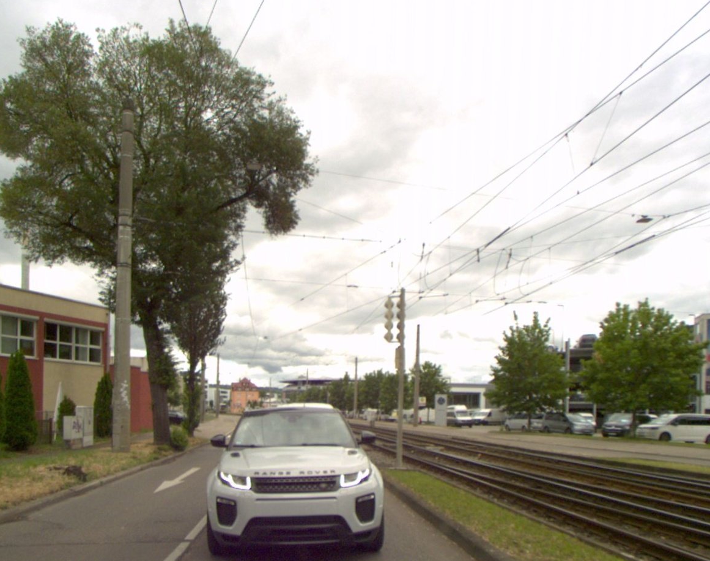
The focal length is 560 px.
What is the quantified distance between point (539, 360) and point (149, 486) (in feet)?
129

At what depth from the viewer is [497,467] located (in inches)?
652

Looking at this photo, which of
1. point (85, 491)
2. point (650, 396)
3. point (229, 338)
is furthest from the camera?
point (650, 396)

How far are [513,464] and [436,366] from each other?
172 feet

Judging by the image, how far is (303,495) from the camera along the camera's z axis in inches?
197

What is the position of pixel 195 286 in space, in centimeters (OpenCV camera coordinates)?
(-601, 24, 2082)

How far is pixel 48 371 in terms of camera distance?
25.4m

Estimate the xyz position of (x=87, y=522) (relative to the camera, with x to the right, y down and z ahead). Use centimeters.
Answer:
(-419, 369, 772)

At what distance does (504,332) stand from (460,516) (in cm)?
4148

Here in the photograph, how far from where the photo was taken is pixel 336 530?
15.9ft

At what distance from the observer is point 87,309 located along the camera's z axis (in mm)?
28328

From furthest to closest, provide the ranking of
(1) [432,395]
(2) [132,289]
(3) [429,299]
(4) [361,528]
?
(1) [432,395]
(3) [429,299]
(2) [132,289]
(4) [361,528]

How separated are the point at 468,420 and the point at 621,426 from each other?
32.1 metres

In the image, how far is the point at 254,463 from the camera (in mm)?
5830

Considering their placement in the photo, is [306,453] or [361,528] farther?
[306,453]

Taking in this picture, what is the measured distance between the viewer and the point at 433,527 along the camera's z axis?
22.7 ft

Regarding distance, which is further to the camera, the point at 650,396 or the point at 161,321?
the point at 650,396

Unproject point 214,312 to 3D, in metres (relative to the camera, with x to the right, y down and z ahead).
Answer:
(-6.99, 1.58, 27.22)

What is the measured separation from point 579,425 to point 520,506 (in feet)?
127

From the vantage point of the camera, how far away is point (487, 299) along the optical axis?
71.9 feet

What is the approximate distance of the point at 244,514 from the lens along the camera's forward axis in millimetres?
4779

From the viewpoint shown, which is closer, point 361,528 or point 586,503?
point 361,528

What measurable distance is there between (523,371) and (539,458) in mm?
27621
